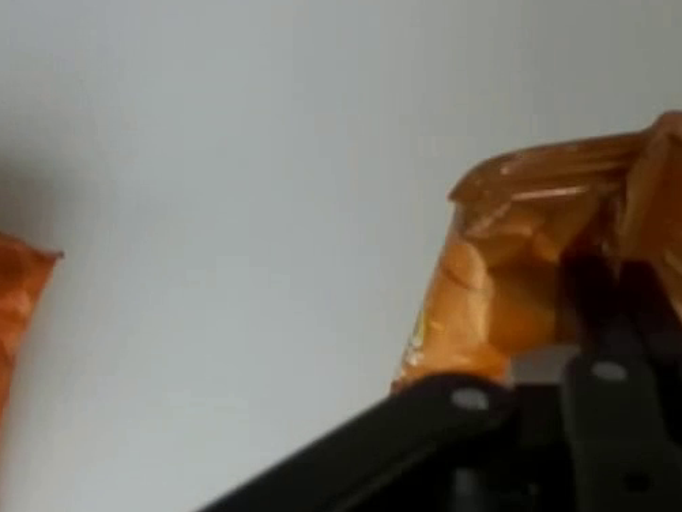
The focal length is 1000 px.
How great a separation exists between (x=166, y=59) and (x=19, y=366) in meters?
0.092

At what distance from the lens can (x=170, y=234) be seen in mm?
275

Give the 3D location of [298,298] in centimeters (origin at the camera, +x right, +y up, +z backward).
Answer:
(-1.1, -1.2, -27.7)

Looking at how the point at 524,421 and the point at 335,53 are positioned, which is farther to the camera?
the point at 335,53

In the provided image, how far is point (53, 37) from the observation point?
10.58 inches

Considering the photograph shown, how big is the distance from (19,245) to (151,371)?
53 mm

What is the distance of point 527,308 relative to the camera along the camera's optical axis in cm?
16.2

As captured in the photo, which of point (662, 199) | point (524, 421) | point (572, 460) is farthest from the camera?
point (662, 199)

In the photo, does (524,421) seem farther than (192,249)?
No

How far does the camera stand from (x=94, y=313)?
0.911 feet

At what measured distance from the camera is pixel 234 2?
268 millimetres

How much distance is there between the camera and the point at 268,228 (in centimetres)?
27.5

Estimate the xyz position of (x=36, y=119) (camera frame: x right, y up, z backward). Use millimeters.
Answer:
(-80, 36, -271)

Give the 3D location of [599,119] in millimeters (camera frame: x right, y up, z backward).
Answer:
(72, 38, -272)

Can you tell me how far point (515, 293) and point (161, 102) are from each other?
0.141m

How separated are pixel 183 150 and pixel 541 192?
0.135 metres

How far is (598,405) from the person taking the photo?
0.382 ft

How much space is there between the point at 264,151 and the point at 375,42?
42mm

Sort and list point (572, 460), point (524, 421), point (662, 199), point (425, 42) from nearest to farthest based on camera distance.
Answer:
point (572, 460) → point (524, 421) → point (662, 199) → point (425, 42)

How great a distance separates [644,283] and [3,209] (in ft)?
0.602

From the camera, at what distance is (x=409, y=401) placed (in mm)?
119

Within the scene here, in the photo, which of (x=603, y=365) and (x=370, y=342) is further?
(x=370, y=342)

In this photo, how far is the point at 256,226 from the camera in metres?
0.275
